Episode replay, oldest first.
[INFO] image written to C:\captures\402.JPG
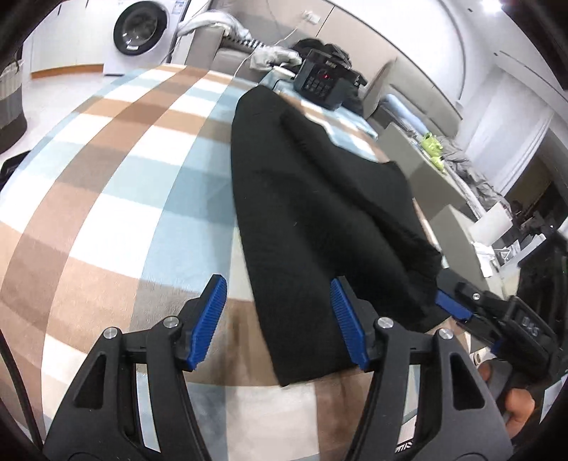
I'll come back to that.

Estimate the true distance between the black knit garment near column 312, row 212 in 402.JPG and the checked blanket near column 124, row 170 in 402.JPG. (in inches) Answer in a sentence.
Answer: A string stretched from the black knit garment near column 312, row 212 in 402.JPG to the checked blanket near column 124, row 170 in 402.JPG would measure 6.9 inches.
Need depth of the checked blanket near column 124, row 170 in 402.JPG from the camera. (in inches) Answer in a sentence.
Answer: From the lens, the checked blanket near column 124, row 170 in 402.JPG is about 6.3 inches away.
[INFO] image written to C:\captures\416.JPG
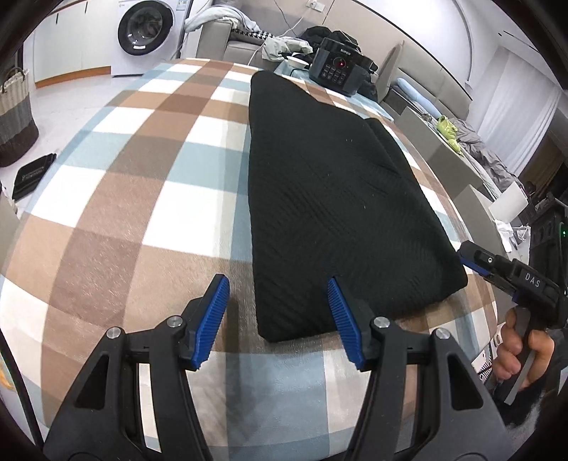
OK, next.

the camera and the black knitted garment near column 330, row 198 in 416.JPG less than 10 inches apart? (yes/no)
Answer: yes
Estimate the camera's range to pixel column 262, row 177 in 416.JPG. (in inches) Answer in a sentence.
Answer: Pixel column 262, row 177 in 416.JPG lies at roughly 6.4 inches from the camera.
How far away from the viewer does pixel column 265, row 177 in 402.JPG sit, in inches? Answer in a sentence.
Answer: Seen from the camera, pixel column 265, row 177 in 402.JPG lies at a depth of 7.7 inches.
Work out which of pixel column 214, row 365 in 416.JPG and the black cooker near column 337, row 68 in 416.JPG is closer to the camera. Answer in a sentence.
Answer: Of pixel column 214, row 365 in 416.JPG and the black cooker near column 337, row 68 in 416.JPG, the lower depth value goes to pixel column 214, row 365 in 416.JPG.
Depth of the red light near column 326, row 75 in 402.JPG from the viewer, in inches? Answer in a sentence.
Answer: The z-distance from the camera to the red light near column 326, row 75 in 402.JPG is 30.6 inches.
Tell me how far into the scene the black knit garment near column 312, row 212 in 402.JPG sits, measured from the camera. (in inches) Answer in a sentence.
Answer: Along the camera's viewing axis, the black knit garment near column 312, row 212 in 402.JPG is 7.3 inches out.
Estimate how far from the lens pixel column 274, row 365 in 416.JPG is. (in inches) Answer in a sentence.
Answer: Seen from the camera, pixel column 274, row 365 in 416.JPG lies at a depth of 4.3 inches.
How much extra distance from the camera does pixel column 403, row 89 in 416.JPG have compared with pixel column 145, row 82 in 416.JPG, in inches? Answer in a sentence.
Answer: The extra depth of pixel column 403, row 89 in 416.JPG over pixel column 145, row 82 in 416.JPG is 70.7 inches.
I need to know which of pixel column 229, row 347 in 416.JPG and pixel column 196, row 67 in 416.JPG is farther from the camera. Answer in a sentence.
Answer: Of the two, pixel column 229, row 347 in 416.JPG and pixel column 196, row 67 in 416.JPG, the farther is pixel column 196, row 67 in 416.JPG.
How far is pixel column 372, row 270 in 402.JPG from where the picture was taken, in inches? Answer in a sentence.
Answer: From where the picture was taken, pixel column 372, row 270 in 402.JPG is about 6.6 inches away.
